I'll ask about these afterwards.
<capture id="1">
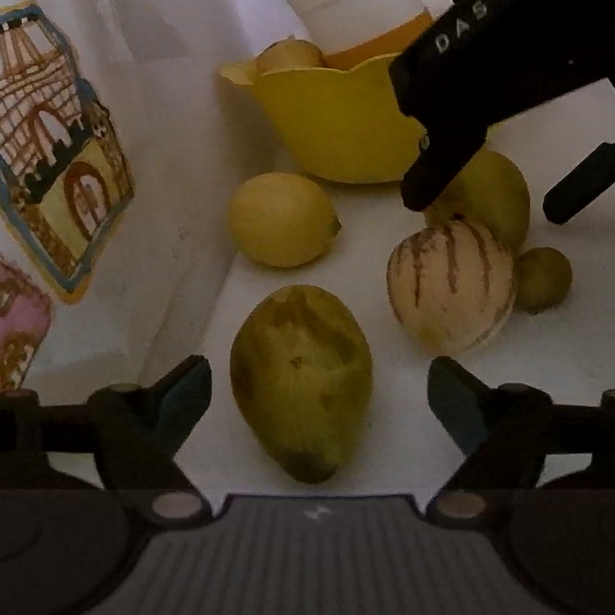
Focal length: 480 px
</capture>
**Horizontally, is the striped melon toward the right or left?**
right

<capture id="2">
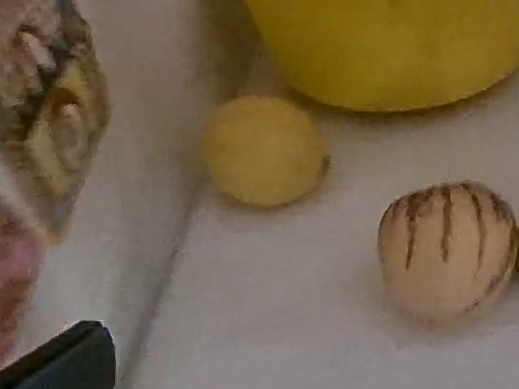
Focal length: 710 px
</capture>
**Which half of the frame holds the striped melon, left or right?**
right

